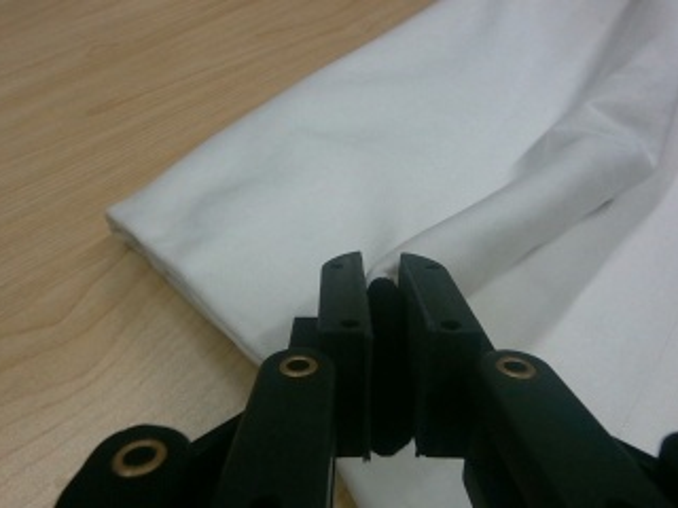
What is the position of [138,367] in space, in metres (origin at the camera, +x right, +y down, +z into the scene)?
(-0.067, 0.038, 0.151)

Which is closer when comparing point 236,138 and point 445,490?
point 445,490

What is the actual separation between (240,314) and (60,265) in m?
0.084

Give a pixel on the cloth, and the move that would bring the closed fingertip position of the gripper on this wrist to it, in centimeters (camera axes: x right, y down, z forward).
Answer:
(395, 159), offset (1.5, -4.8, 8.9)

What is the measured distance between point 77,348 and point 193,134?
0.390ft

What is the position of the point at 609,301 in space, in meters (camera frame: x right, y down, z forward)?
(0.100, 0.018, 0.170)

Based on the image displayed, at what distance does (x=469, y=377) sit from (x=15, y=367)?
15.1 cm

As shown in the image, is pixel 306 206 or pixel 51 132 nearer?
pixel 306 206

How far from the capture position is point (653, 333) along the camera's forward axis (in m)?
0.162

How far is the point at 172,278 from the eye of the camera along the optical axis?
6.50 inches

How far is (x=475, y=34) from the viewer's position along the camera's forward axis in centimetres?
24.8

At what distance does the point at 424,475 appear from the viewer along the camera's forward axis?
0.376 feet

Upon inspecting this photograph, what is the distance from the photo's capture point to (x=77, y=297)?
0.167 metres

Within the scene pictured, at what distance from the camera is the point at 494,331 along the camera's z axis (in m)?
0.158

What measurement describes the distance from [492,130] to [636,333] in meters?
0.105

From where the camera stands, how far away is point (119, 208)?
0.591ft

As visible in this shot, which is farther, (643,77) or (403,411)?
(643,77)

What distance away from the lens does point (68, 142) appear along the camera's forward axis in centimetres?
22.3
